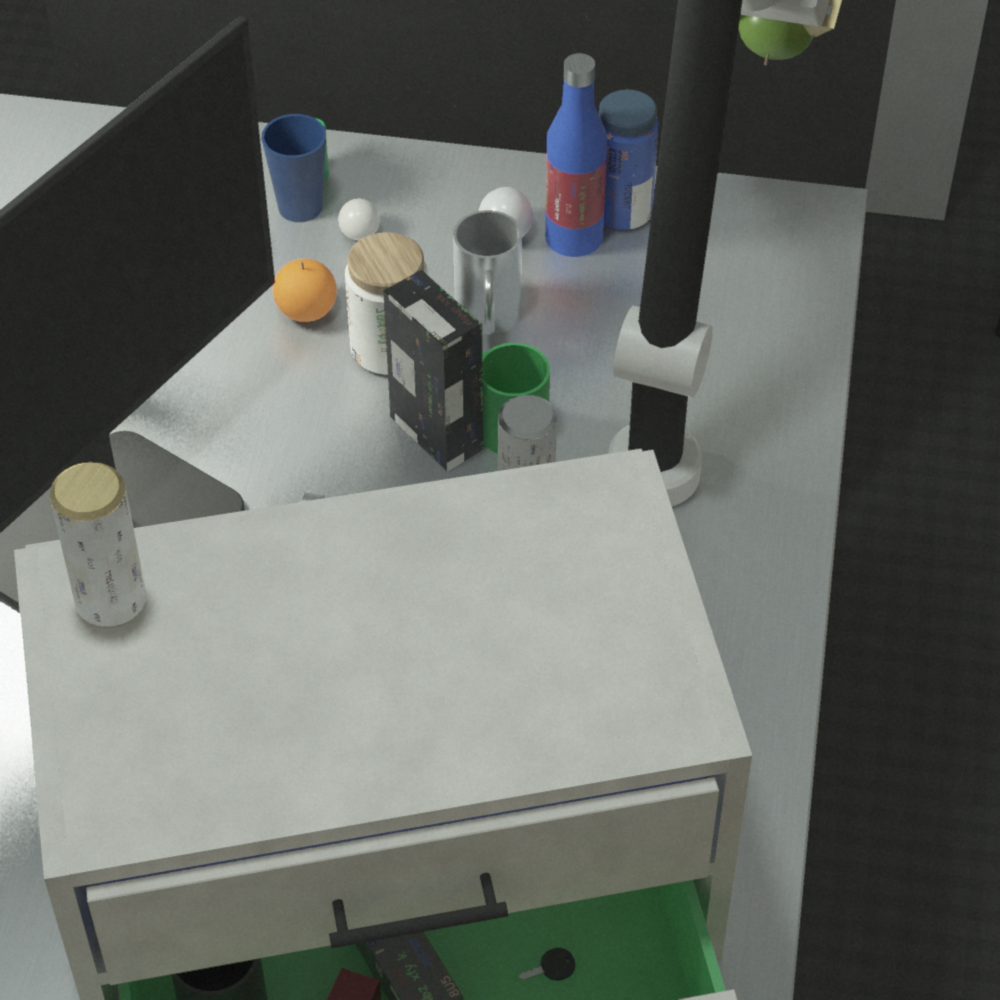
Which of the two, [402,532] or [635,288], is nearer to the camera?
[402,532]

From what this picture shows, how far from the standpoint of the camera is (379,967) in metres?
1.823

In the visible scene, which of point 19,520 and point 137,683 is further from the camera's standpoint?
point 19,520

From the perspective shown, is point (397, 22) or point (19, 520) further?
point (397, 22)

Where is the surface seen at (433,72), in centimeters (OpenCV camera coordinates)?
(-8.0, -51.4, 279.5)

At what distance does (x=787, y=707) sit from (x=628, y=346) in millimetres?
348

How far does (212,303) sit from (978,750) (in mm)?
1440

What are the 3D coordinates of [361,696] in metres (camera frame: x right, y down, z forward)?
(-0.101, 0.143, 1.689)

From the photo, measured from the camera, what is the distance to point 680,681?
1697 mm

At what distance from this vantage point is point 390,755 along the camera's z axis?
1656 mm

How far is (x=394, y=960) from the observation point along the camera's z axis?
1.823 metres

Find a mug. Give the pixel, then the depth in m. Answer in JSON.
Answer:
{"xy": [489, 269], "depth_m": 2.263}

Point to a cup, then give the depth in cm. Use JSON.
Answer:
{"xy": [296, 164], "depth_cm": 236.4}

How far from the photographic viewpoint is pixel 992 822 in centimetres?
304.2

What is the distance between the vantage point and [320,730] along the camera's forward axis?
1.670 metres

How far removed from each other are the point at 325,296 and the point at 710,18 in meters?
0.607

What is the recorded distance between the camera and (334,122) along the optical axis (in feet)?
9.459

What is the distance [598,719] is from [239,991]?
1.149ft

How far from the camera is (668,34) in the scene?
2.694 metres
